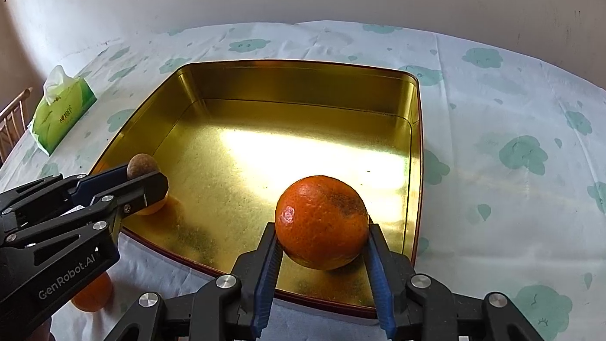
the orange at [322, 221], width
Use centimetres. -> 3.8
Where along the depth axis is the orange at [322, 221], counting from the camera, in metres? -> 0.098
